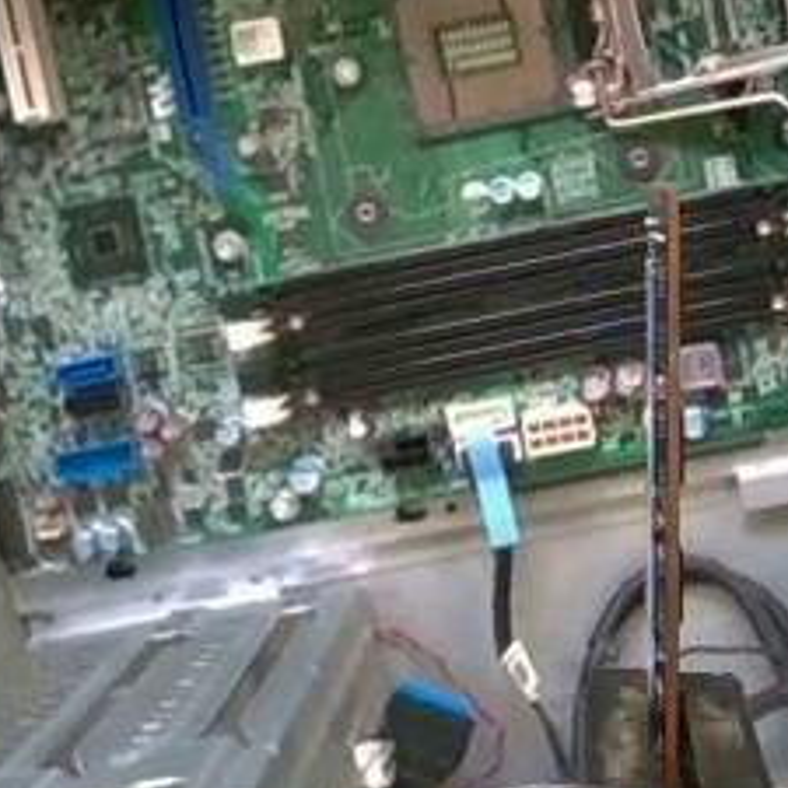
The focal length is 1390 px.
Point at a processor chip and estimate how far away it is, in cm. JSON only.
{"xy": [474, 29], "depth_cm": 36.9}
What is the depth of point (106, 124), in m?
0.370
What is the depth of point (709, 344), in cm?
37.2
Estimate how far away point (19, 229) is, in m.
0.374
